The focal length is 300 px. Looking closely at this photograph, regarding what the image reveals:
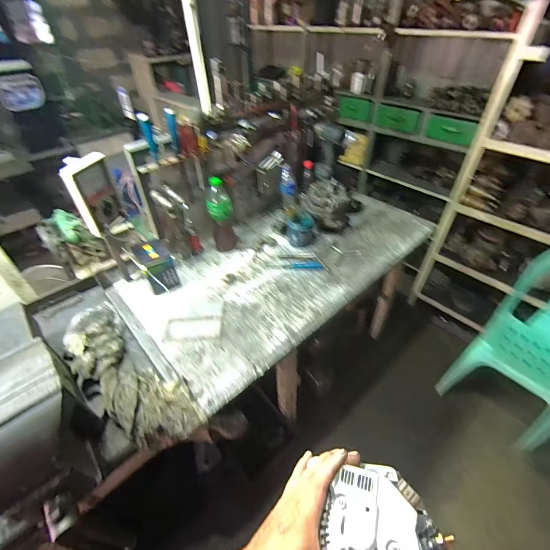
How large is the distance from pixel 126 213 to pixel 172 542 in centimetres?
112.8

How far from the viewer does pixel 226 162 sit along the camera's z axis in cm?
103.9

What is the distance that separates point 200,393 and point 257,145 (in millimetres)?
885

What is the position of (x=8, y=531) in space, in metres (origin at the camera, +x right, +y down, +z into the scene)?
(-0.502, 0.483, 0.556)

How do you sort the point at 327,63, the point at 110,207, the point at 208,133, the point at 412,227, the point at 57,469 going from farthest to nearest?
the point at 327,63
the point at 412,227
the point at 208,133
the point at 110,207
the point at 57,469

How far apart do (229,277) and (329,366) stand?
2.859ft

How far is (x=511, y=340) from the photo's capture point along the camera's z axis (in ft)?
4.709

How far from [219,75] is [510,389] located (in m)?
1.928

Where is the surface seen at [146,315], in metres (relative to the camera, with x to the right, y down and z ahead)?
(-0.405, 0.127, 0.930)

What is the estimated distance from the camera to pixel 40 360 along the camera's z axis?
51.2 centimetres

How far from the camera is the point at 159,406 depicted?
2.281 feet

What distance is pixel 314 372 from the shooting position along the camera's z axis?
1.538 metres

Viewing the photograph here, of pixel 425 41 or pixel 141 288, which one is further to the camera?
pixel 425 41

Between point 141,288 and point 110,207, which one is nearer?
point 110,207

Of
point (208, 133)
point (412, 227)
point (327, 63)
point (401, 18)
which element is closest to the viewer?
point (208, 133)

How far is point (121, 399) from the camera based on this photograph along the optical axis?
68.2 cm

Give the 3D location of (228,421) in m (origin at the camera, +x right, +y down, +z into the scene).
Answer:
(-0.127, 0.397, 0.801)

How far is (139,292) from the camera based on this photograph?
0.997m

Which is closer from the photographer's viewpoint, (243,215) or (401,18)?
(243,215)

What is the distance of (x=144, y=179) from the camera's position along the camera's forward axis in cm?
91.2

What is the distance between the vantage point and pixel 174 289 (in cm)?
98.6

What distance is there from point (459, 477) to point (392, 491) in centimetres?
136.9

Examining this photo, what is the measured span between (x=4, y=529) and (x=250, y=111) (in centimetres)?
122.0
